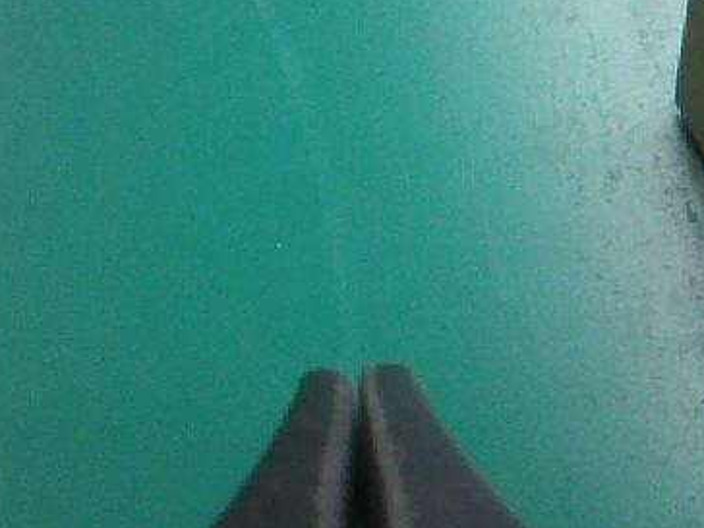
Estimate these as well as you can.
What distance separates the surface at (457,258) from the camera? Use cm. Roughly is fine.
40 cm
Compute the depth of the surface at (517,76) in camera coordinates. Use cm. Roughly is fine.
41 cm
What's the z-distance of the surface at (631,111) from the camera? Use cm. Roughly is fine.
39 cm
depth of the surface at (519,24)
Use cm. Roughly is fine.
42 cm
